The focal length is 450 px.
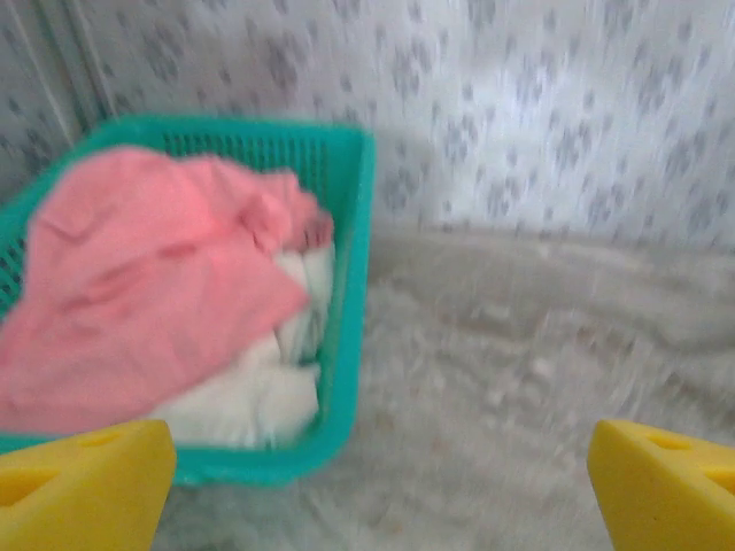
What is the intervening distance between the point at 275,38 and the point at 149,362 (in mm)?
300

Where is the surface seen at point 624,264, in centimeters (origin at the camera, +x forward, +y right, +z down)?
(47.4, 26.6, -1.2)

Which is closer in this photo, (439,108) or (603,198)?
(439,108)

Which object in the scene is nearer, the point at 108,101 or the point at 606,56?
the point at 606,56

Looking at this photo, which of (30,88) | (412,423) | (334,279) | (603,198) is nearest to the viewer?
(412,423)

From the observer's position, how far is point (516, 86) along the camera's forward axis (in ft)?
1.378

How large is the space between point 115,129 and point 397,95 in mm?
271

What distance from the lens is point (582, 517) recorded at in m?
0.284

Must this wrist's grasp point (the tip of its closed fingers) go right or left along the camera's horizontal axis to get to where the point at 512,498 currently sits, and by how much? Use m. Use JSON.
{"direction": "right", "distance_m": 0.089}

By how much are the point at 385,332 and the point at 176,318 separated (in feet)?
0.561

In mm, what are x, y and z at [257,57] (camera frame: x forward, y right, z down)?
(415, -107, -203)

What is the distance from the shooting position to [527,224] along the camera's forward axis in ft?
1.712

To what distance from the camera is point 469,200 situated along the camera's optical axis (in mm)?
504

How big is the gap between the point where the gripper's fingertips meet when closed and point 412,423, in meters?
0.247

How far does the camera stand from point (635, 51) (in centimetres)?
39.4

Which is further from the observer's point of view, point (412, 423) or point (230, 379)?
point (412, 423)

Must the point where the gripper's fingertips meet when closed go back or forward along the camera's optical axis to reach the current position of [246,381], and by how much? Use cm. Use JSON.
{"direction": "forward", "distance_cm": 18.5}

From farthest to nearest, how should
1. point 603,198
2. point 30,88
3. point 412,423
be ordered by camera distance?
point 603,198, point 30,88, point 412,423

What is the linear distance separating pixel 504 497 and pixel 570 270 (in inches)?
10.13

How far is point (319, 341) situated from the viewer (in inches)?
13.11

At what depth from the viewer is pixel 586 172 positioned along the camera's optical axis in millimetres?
474

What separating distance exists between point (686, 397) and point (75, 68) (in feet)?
1.976

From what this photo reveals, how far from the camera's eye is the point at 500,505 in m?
0.287

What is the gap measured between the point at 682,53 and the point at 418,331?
13.33 inches

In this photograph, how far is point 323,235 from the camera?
16.25 inches

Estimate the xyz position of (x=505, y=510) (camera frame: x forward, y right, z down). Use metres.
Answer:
(0.285, 0.085, 0.149)

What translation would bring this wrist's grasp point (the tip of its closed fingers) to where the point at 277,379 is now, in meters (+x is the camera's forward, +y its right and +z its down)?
(0.185, -0.060, 0.029)
